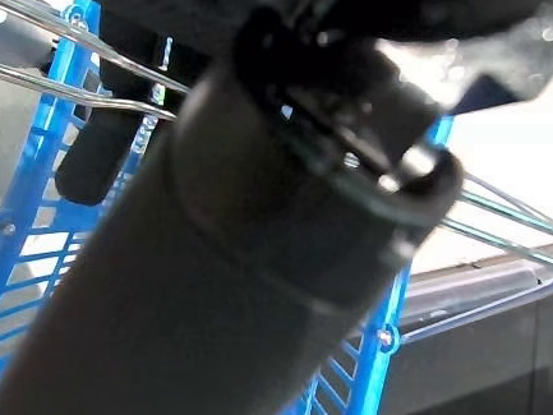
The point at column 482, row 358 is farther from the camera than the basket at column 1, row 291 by 376 mm.
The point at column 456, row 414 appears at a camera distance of 601 mm.
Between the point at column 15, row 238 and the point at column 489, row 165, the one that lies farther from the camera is the point at column 489, row 165.
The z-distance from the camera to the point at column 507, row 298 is 584 mm.
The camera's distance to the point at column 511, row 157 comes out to 736 mm.
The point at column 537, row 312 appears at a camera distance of 624 mm.
